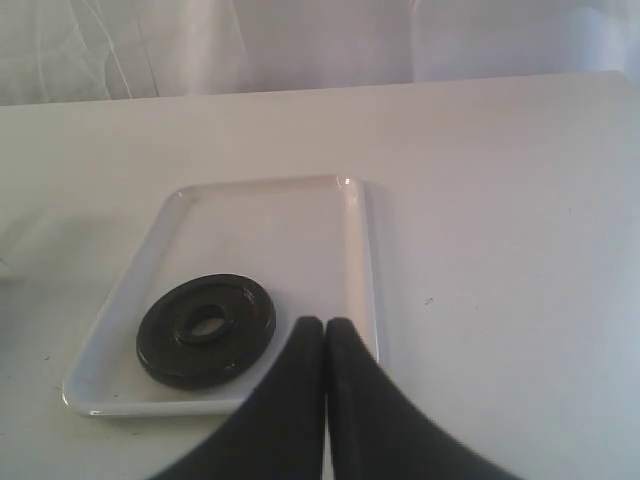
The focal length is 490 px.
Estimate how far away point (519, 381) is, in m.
0.29
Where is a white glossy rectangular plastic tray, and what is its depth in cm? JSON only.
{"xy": [292, 235], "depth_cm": 41.2}
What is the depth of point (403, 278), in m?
0.36
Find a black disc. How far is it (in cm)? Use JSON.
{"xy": [187, 357], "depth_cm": 31.1}
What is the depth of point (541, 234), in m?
0.38
